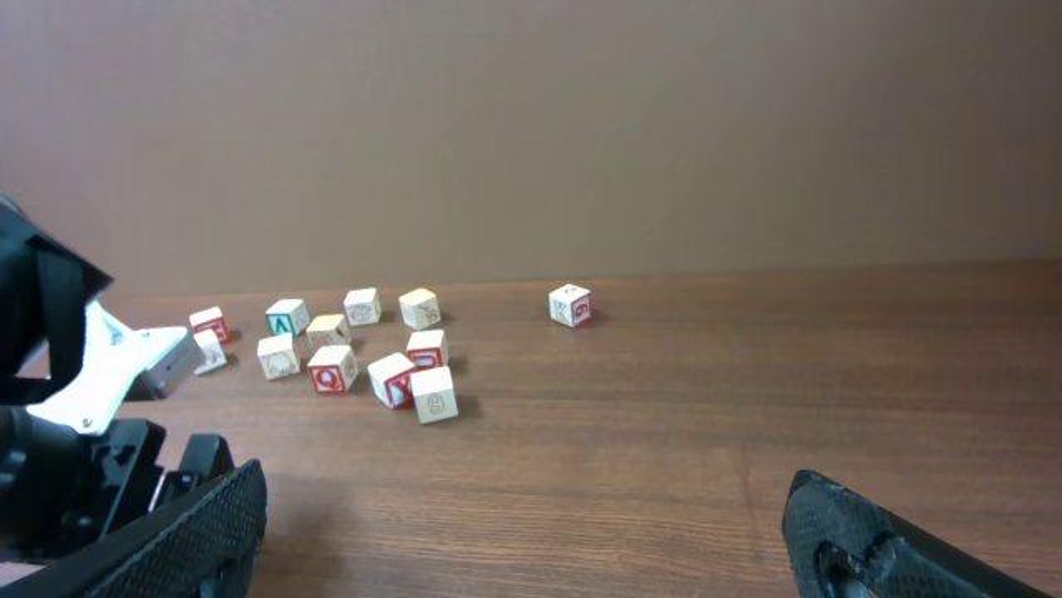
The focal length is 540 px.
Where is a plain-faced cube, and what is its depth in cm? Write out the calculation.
Location: (569, 299)
Opposite edges: (570, 284), (570, 326)
Size in the image = 326 - 284 = 42 px
Actual size ≈ 4.1 cm
Distance from the camera = focal length × actual size / size in the image = 540 × 4.1 / 42 = 52.7 cm
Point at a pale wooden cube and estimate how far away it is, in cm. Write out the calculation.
Location: (277, 356)
Opposite edges: (273, 338), (283, 376)
Size in the image = √((283 - 273)² + (376 - 338)²) = 39 px
Actual size ≈ 3.7 cm
Distance from the camera = focal length × actual size / size in the image = 540 × 3.7 / 39 = 51.2 cm
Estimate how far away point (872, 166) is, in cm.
54.2
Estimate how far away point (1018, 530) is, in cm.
28.5
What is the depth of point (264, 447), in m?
0.41
